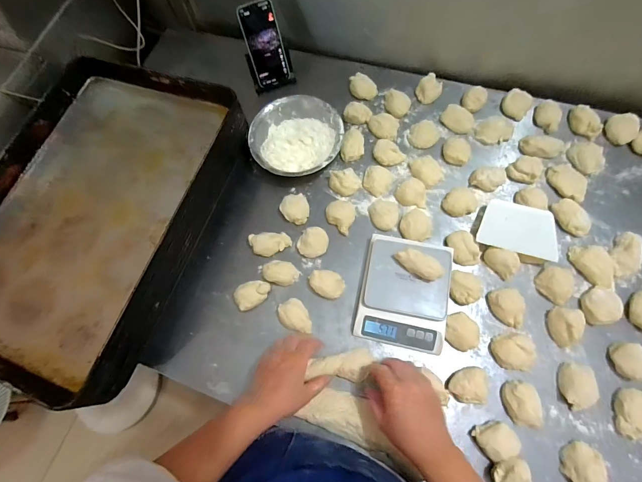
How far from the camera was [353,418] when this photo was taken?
1.706 feet

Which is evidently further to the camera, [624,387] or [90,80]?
[90,80]

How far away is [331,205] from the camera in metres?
0.660

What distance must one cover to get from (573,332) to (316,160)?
542mm

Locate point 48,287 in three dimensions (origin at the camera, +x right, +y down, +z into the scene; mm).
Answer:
(-497, 84, 583)

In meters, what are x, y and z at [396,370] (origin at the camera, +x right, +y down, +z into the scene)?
(0.106, 0.183, 0.476)

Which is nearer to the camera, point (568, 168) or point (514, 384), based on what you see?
point (514, 384)

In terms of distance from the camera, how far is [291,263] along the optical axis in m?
0.624

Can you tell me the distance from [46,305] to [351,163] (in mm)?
639

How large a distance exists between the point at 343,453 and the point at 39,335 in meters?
0.540

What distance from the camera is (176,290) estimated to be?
24.37 inches

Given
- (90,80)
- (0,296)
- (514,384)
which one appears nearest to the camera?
(514,384)

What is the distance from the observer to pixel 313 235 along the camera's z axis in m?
0.626

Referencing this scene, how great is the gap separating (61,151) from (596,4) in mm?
1068

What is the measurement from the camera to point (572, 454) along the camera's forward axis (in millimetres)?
500

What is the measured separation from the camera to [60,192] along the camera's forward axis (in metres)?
0.654

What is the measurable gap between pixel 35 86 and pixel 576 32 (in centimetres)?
106.8

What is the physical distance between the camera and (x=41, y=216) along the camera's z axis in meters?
0.629

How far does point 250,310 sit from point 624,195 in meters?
0.729

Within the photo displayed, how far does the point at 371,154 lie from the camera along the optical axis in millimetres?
707

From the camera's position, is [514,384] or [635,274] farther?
[635,274]

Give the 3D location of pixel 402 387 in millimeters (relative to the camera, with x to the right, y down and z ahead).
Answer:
(107, 194, 445)

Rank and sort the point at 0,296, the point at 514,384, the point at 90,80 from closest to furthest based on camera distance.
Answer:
the point at 514,384 → the point at 0,296 → the point at 90,80
